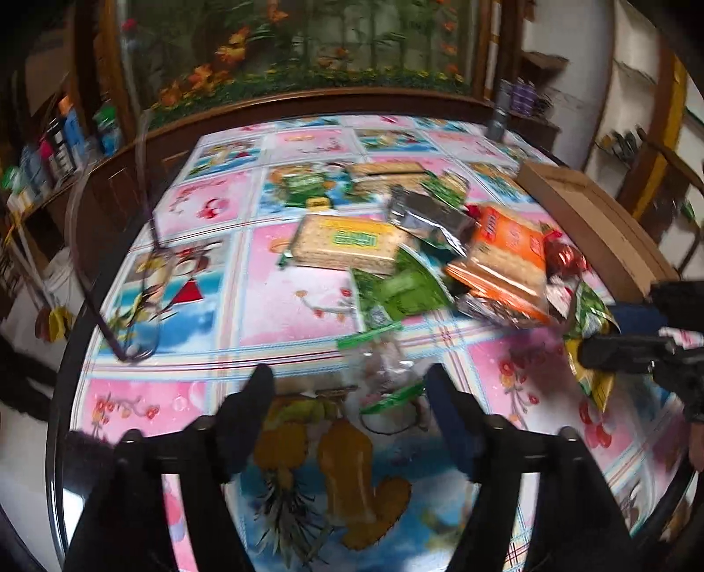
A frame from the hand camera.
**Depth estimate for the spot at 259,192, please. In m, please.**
0.288

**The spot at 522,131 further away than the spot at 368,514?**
yes

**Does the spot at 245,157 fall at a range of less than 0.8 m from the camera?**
yes

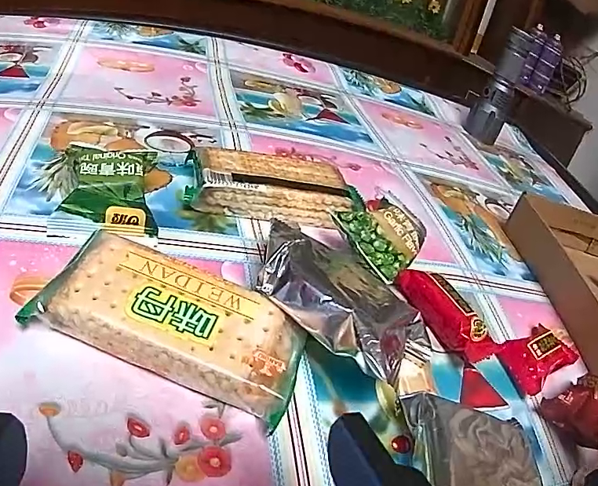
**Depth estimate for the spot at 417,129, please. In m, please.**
0.504

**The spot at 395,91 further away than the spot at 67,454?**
yes

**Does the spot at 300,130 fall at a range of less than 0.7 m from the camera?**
yes

